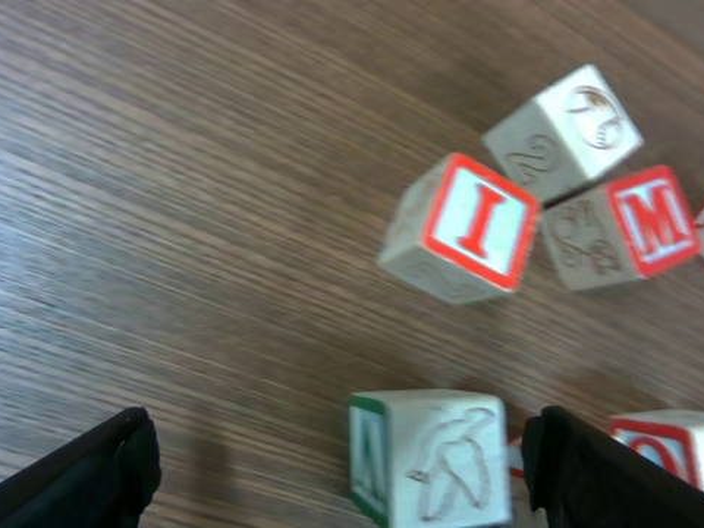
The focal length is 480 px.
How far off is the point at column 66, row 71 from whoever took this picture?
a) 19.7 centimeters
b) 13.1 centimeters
b) 13.1 centimeters
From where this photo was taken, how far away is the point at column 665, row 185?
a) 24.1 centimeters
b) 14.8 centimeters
b) 14.8 centimeters
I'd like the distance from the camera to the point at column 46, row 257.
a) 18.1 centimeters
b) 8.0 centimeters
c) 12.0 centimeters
c) 12.0 centimeters
